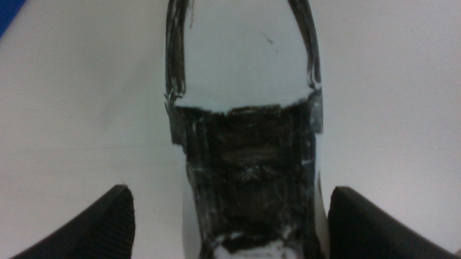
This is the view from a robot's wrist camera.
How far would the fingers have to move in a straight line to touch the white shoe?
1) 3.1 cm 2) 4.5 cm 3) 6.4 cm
2)
